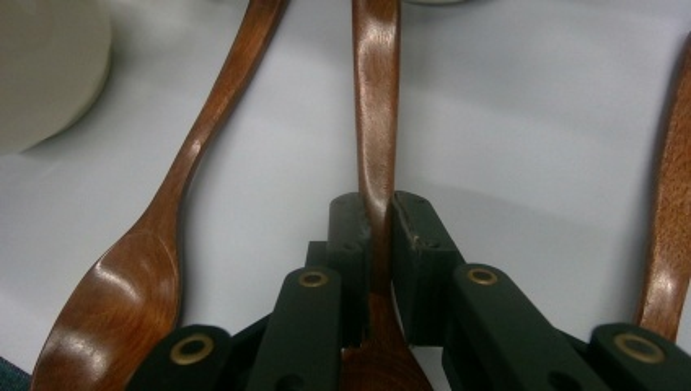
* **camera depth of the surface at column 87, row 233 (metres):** 0.139
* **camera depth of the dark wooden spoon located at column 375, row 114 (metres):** 0.096
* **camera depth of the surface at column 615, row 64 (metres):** 0.119
